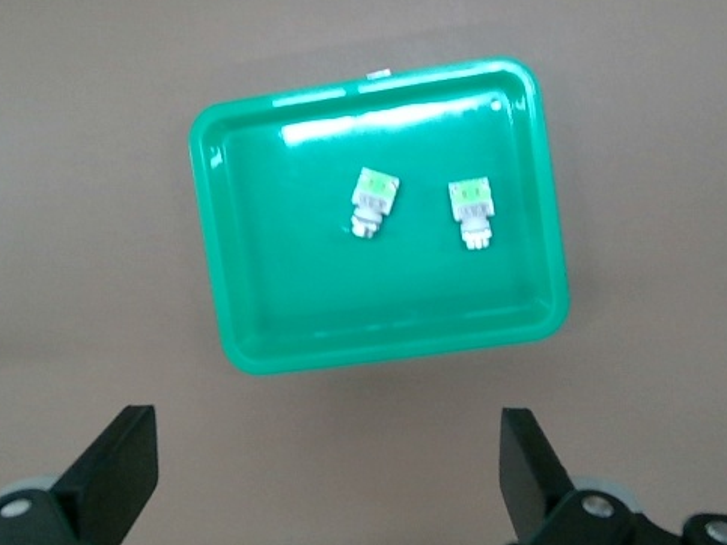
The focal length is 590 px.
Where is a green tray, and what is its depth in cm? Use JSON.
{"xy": [310, 295], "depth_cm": 58.9}
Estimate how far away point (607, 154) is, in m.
0.554
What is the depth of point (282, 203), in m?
0.583
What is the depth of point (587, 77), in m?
0.550
